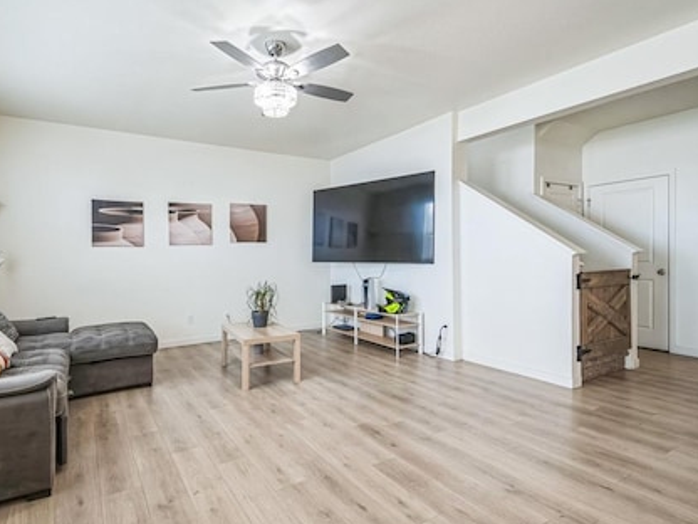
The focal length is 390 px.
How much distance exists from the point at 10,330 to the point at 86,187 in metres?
1.95

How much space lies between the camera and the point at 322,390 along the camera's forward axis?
11.5 ft

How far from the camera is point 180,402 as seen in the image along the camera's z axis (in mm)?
3124

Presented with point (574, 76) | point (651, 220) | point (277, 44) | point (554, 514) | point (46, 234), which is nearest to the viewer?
point (554, 514)

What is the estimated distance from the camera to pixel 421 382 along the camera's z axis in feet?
12.5

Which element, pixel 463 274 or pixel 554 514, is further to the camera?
pixel 463 274

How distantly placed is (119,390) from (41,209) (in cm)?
240

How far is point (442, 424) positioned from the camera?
2.91 meters

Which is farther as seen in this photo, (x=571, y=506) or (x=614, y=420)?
(x=614, y=420)

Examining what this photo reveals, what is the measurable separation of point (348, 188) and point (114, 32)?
3244 mm

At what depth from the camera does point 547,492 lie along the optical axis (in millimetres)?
2142

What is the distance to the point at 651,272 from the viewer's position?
536 centimetres

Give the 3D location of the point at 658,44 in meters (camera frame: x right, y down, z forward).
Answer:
(2.10, -1.51, 3.00)

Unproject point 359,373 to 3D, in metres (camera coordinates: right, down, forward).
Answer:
(0.06, 1.12, 4.01)

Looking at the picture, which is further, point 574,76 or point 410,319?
point 410,319

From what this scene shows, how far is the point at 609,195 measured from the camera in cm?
580

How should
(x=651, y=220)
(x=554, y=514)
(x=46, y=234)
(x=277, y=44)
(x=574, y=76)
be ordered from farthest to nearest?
1. (x=651, y=220)
2. (x=46, y=234)
3. (x=574, y=76)
4. (x=277, y=44)
5. (x=554, y=514)

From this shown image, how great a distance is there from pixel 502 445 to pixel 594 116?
4.30m

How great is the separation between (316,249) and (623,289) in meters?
3.57

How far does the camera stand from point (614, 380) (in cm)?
403

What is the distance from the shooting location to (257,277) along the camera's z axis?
5646 millimetres

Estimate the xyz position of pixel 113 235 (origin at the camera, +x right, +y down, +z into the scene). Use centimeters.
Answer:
(-292, -32, 449)

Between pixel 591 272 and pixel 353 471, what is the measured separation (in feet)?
9.93
